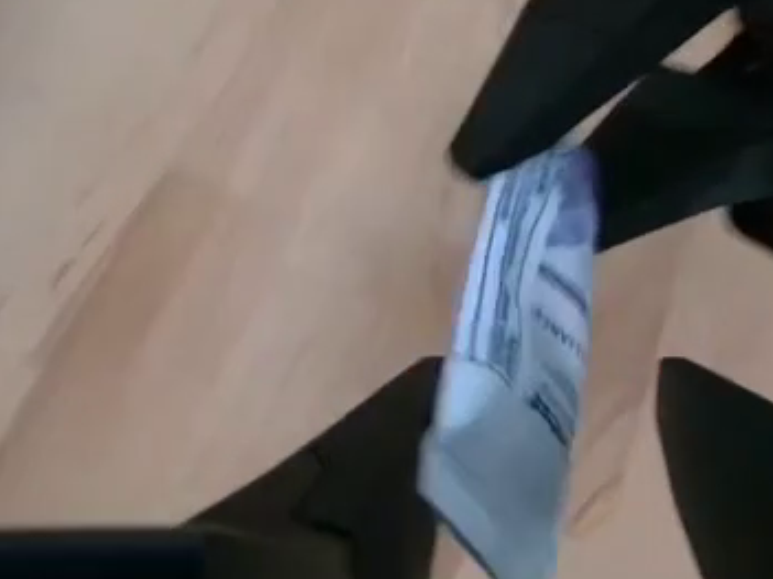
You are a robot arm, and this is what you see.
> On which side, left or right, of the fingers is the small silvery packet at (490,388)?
Left
